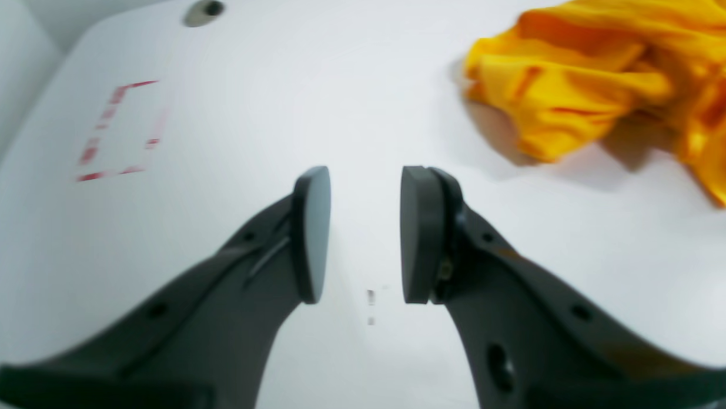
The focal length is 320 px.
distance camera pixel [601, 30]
8.9 in.
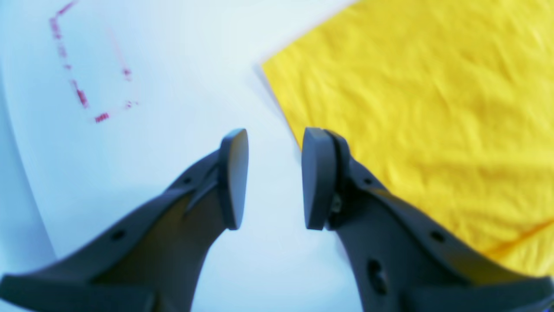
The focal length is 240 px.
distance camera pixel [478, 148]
8.4 in.
